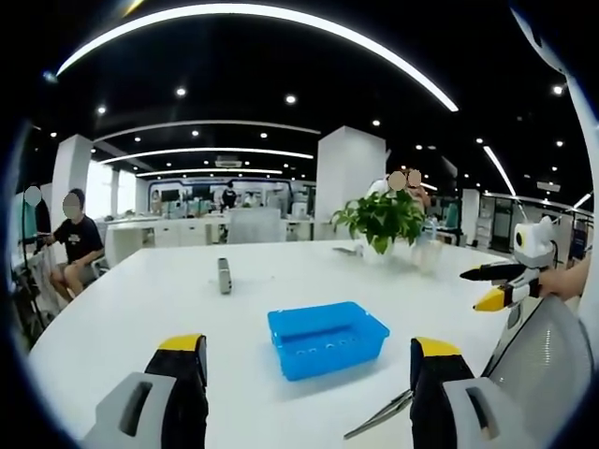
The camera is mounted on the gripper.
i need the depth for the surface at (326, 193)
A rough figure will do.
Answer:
11 ft
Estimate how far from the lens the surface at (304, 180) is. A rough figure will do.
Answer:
16 ft
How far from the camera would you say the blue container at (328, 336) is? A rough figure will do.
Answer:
1 ft
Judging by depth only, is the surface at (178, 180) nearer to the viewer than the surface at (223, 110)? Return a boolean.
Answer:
false
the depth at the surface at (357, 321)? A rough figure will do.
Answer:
1 ft
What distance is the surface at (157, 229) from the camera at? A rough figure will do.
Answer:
7 ft
